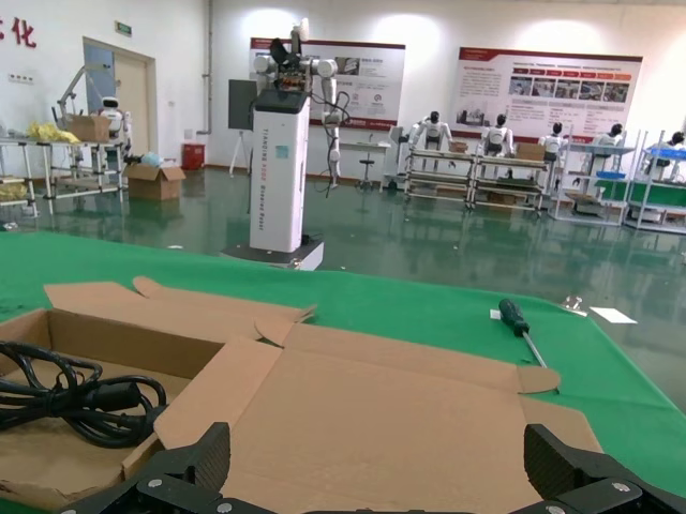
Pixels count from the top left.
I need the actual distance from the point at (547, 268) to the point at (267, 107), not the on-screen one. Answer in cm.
276.4 centimetres
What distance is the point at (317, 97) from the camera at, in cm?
I'd say 266.1 centimetres.
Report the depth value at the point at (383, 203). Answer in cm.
573.5 centimetres, roughly.
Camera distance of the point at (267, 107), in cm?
About 239.3 centimetres.
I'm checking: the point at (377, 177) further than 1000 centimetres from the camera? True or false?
false
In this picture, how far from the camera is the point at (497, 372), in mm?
Approximately 492 millimetres.
